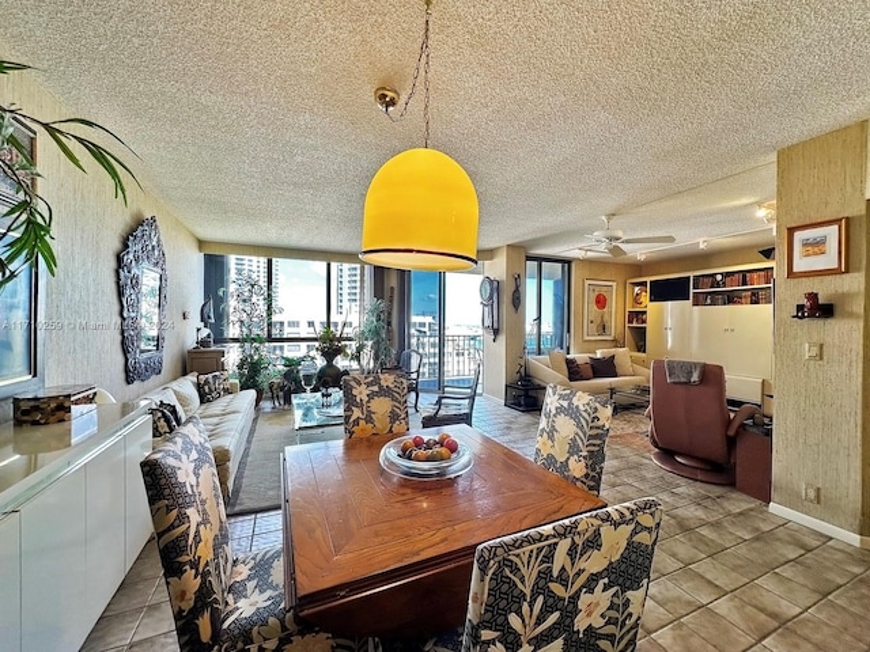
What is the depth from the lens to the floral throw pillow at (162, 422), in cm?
249.4
